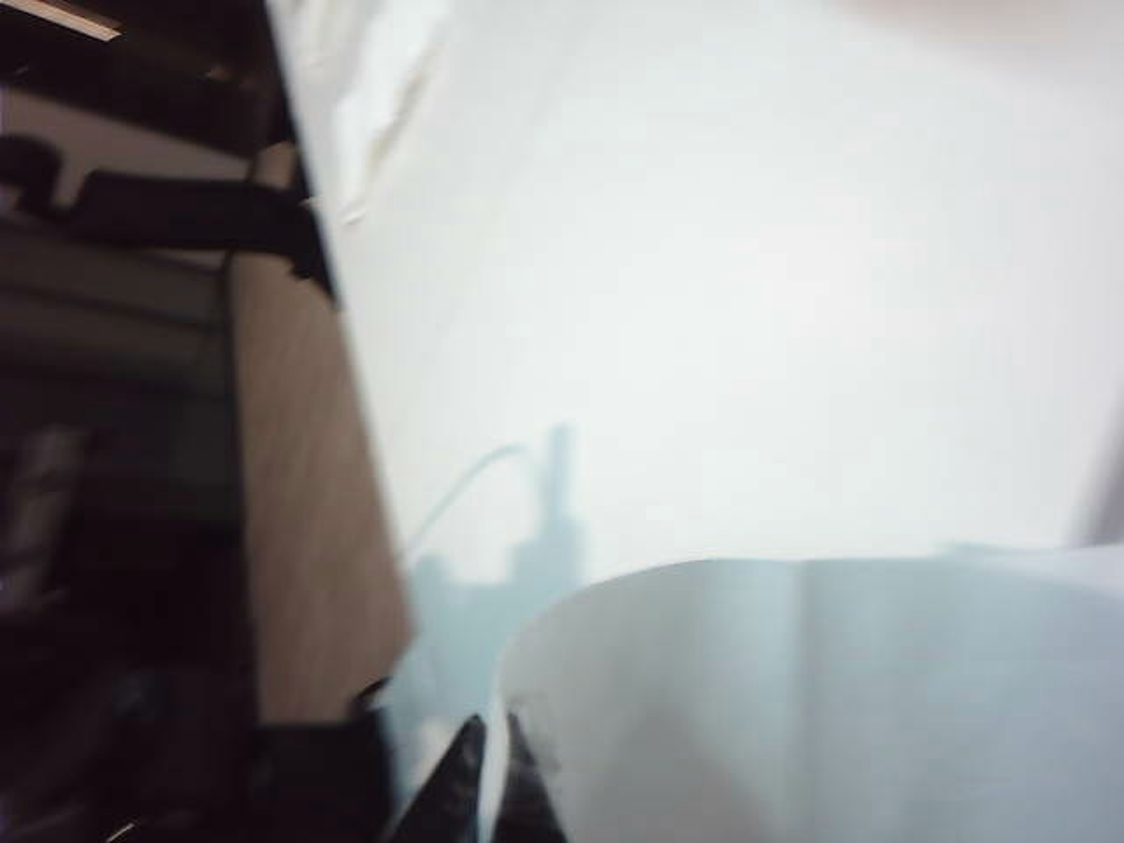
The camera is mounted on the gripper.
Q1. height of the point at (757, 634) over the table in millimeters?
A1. around 24 mm

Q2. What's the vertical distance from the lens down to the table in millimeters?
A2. around 163 mm

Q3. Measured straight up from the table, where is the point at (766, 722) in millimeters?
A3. around 23 mm

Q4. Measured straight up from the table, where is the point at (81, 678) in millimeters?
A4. around 146 mm

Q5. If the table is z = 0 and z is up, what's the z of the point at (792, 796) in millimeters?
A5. around 15 mm

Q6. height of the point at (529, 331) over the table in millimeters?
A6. around 0 mm

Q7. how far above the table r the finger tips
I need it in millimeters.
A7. around 113 mm

